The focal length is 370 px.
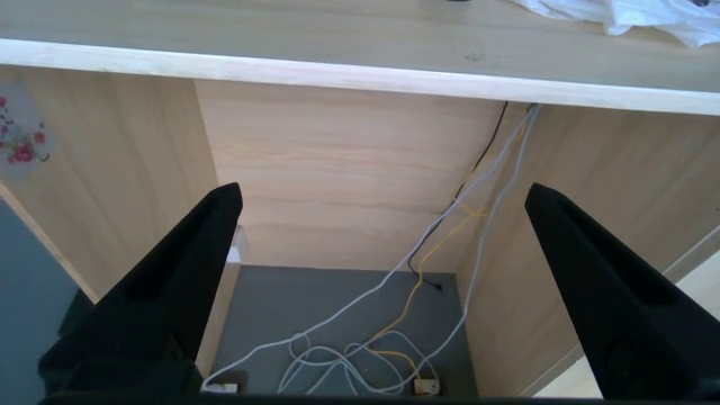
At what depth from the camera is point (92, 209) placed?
1.677 ft

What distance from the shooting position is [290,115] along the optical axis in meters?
0.878

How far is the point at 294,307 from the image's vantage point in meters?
1.206

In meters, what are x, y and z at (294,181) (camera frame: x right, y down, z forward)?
(-0.185, -0.082, 1.026)

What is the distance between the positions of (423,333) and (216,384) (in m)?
0.628

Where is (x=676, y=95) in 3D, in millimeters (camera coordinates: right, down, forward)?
(228, -85, 269)

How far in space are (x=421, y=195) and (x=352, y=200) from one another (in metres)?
0.196

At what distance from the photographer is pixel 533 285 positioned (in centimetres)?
81.6

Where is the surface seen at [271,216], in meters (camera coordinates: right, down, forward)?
(-0.270, 0.015, 1.122)

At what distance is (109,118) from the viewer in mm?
539

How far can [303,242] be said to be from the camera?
121.0cm

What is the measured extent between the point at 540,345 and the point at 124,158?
859 mm

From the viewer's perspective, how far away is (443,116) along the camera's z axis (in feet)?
2.878

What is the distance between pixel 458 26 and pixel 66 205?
1.648 ft

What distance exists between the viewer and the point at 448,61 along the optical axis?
0.277 meters

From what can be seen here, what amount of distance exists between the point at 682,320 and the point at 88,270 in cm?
63.0

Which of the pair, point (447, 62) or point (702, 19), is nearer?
point (447, 62)

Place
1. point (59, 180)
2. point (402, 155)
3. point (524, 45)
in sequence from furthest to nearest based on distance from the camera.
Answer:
point (402, 155), point (59, 180), point (524, 45)

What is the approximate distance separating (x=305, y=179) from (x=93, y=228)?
560 millimetres

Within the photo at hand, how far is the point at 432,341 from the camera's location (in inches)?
45.62

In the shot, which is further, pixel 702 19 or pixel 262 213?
pixel 262 213

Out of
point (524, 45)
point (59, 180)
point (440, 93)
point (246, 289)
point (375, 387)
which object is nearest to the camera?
point (440, 93)

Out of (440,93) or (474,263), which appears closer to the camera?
(440,93)
